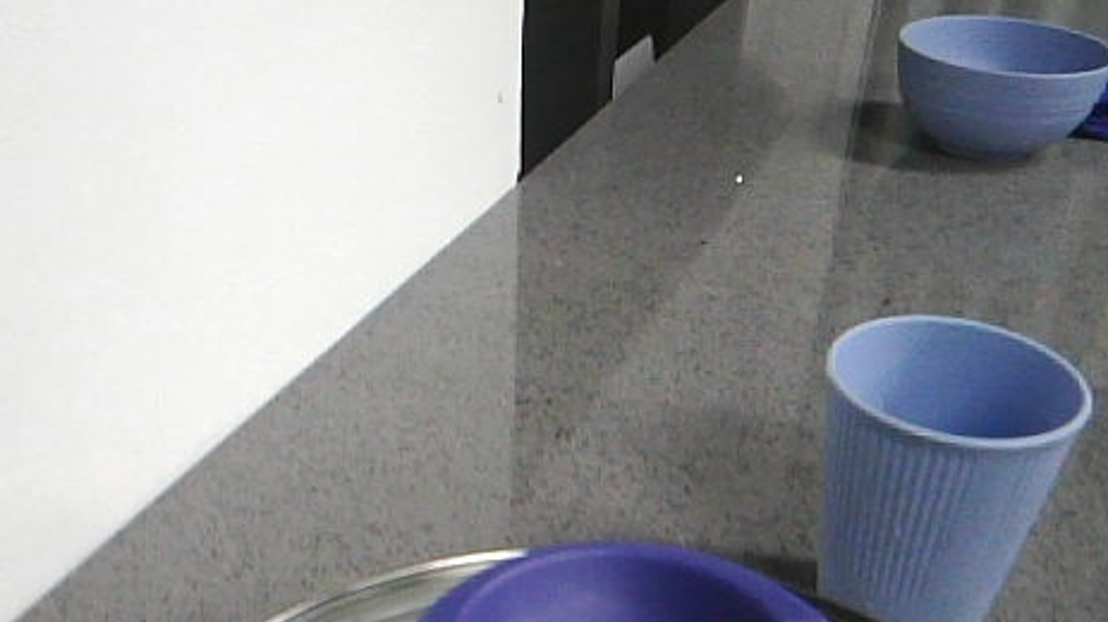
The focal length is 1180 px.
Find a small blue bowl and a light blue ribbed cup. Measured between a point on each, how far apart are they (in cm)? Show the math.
Small blue bowl: pixel (996, 87), depth ≈ 80.1 cm
Light blue ribbed cup: pixel (958, 415), depth ≈ 42.1 cm
Offset across the image ≈ 28.8 cm
Depth offset = 80.1 − 42.1 = 38.0 cm
Total distance = √(offset across the image² + depth offset²) = √(28.8² + 38.0²) = 47.7 cm
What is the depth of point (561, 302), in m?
0.659
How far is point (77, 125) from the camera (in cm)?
39.9
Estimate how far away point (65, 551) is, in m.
0.449
